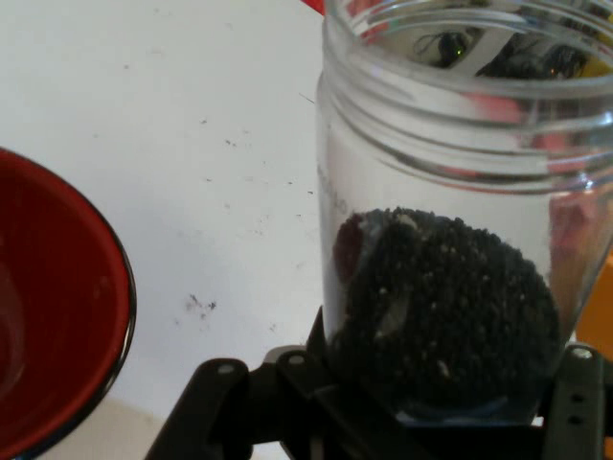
Operator: Tell me how far into the scene the bowl at [53, 316] sits, measured from the camera.
Robot: 27.2 centimeters
Operator: With the surface at [118, 314] as zero, what's the depth of the surface at [24, 94]?
Robot: 12.9 centimeters
Operator: which one is more distant the surface at [264, 64] or the surface at [48, 150]
Robot: the surface at [264, 64]
Operator: Is the surface at [203, 203] farther from the camera than the surface at [49, 406], or is it the other way around?
Robot: the surface at [203, 203]
